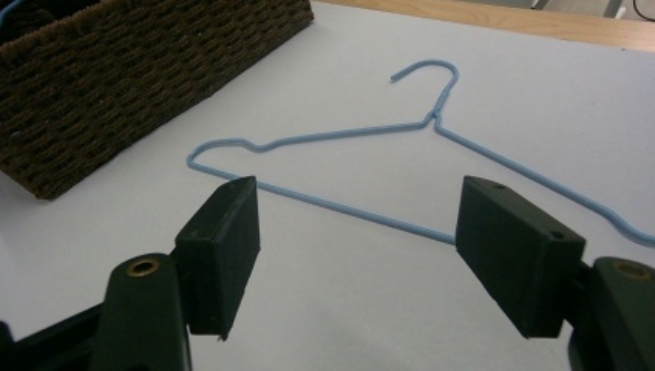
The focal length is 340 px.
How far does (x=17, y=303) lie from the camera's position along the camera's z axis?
0.244 meters

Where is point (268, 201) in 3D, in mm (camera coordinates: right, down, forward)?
(-46, 13, 263)

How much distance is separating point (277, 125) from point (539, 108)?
22.8 cm

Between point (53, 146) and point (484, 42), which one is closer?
point (53, 146)

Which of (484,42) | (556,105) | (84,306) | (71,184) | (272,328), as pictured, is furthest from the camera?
(484,42)

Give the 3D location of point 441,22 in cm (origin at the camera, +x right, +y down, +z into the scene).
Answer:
(13.4, -19.1, 39.2)

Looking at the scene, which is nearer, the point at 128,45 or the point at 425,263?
the point at 425,263

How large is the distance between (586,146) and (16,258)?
451 millimetres

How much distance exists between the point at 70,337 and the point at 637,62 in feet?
1.338

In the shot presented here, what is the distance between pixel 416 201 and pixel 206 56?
27.4 cm

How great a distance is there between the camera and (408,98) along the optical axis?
312mm

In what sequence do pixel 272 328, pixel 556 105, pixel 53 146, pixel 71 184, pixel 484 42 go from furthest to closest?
1. pixel 484 42
2. pixel 71 184
3. pixel 53 146
4. pixel 556 105
5. pixel 272 328

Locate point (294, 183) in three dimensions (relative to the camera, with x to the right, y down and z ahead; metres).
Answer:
(-0.026, -0.002, 0.271)

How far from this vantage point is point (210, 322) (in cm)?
7.2

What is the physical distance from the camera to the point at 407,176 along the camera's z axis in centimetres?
25.3

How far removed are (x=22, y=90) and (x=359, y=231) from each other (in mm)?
288

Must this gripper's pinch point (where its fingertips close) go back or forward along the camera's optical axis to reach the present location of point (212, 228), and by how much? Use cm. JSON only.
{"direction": "back", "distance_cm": 4.0}

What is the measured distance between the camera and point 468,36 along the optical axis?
1.184 feet

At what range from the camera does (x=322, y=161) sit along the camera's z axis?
280mm

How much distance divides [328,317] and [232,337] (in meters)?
0.059

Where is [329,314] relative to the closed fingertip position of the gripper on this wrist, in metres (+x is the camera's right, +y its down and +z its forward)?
(-0.007, 0.070, 0.086)

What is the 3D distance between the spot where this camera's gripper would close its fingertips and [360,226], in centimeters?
12.4

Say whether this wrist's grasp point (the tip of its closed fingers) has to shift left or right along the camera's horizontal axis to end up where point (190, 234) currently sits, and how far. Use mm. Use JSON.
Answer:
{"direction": "left", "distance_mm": 37}

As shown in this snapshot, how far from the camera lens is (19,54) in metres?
0.257

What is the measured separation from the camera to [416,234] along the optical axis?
222 mm

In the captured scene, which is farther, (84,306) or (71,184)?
(71,184)

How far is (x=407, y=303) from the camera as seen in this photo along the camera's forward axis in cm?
19.4
